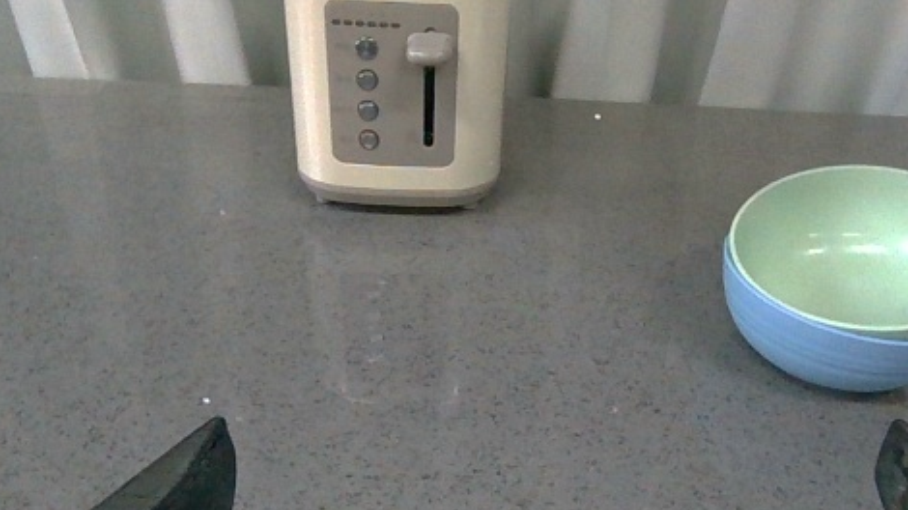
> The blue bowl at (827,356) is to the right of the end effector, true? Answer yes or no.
yes
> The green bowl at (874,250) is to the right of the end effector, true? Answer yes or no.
yes
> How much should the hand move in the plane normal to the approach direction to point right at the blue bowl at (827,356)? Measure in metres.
0.161 m to the right; 0.146 m down
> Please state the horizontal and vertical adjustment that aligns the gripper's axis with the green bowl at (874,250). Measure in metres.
0.227 m to the right; 0.140 m down
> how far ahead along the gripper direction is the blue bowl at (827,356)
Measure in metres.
0.227 m
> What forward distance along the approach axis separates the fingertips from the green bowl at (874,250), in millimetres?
326 mm
